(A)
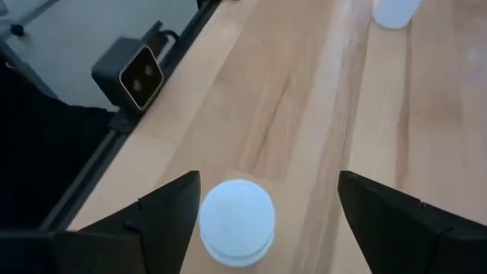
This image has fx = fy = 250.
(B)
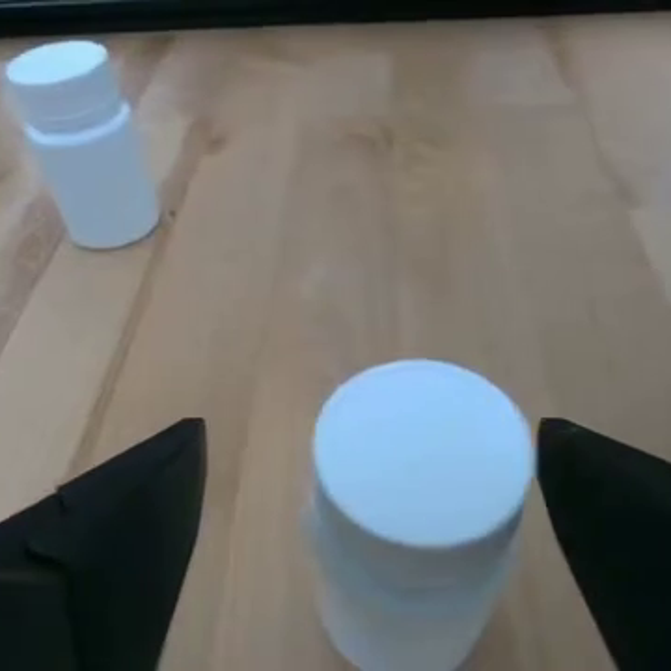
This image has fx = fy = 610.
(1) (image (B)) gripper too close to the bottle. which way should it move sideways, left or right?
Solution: Right
